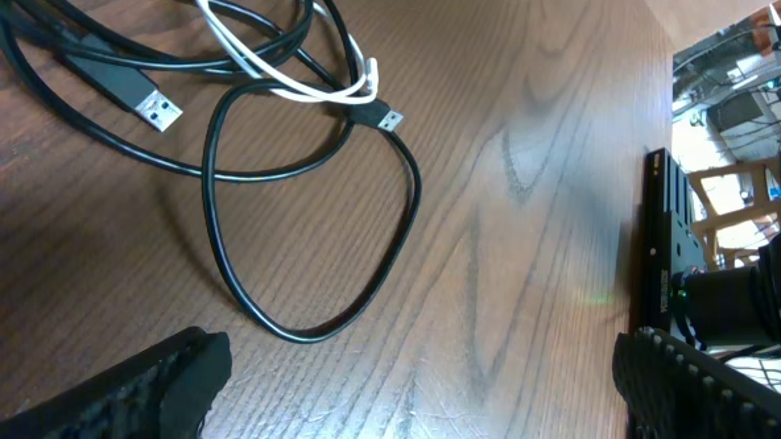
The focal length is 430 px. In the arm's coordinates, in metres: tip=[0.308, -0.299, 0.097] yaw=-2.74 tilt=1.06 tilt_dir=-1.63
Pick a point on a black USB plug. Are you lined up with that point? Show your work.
Black USB plug: at (122, 83)
Going straight down, the gripper lands at: (257, 372)
Offset right in the image ≈ -0.074 m
Offset up in the image ≈ 0.100 m
Image right, in the arm's axes = (cos(yaw), sin(yaw)) = (cos(-2.74), sin(-2.74)) = (-0.920, -0.391)
Image up, in the arm's axes = (-sin(yaw), cos(yaw)) = (0.391, -0.920)
Move = offset right × image right + offset up × image up = -0.074 × (-0.920, -0.391) + 0.100 × (0.391, -0.920) = (0.107, -0.063) m
New position = tip + move = (0.308, -0.299) + (0.107, -0.063) = (0.415, -0.362) m
Length of the move = √(0.107² + (-0.063)²) = 0.124 m
Lined up (within 0.02 m)? 0.124 ≥ 0.02, so no
